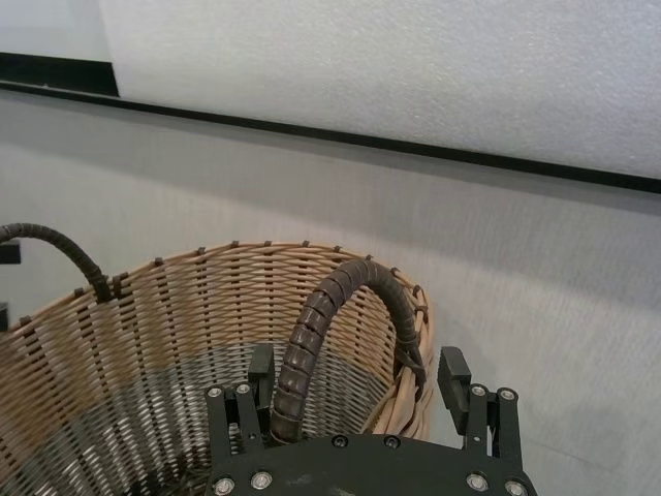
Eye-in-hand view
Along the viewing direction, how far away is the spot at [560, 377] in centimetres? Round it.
Maybe 47 cm.
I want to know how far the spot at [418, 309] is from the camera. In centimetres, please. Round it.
It's 32 cm away.
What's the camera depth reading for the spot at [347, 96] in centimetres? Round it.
Estimated at 42 cm.
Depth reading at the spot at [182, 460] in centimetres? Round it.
Approximately 44 cm.
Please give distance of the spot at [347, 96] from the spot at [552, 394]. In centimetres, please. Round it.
Close to 42 cm.
